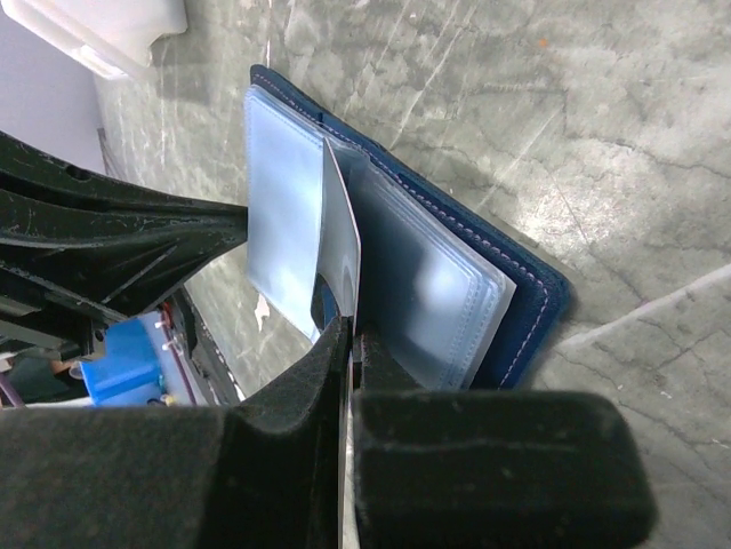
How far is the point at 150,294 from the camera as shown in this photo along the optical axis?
0.748 feet

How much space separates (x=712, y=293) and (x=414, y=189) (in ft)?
0.241

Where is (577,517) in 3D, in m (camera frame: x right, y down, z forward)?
(0.013, 0.016, 0.028)

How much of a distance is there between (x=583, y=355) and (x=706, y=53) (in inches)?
2.45

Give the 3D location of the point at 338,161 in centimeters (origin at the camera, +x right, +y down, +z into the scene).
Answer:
(-1.1, -3.5, 14.6)

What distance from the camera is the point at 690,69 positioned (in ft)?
0.236

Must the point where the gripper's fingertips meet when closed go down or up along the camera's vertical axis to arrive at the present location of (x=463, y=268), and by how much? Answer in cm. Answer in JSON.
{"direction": "up", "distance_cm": 1.8}

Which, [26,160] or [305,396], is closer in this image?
[305,396]

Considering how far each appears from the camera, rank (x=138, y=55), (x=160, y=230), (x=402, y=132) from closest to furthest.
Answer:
1. (x=402, y=132)
2. (x=160, y=230)
3. (x=138, y=55)

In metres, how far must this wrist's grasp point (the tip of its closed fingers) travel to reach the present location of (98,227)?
0.118

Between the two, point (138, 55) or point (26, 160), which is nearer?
point (26, 160)

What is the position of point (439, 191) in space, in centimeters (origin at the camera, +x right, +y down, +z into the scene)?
(1.8, -2.2, 12.2)

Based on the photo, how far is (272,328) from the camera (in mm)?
268

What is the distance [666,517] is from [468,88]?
10.6 centimetres

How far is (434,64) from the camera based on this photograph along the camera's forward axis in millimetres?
115

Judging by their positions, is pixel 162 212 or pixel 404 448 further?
pixel 162 212

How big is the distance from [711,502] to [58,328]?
0.237 m

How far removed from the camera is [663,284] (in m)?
0.084

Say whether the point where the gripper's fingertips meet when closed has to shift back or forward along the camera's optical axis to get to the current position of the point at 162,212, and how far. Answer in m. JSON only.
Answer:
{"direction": "forward", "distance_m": 0.053}

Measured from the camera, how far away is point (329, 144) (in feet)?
0.463

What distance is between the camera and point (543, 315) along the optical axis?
0.104m

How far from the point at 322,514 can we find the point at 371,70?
0.118 m

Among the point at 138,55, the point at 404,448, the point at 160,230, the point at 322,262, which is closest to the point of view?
the point at 404,448

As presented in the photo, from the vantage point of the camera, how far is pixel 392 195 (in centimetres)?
12.9

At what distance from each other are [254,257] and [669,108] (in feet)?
0.594

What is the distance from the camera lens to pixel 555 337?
10.7 cm

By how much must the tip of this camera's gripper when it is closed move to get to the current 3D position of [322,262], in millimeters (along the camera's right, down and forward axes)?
(-17, -20, 22)
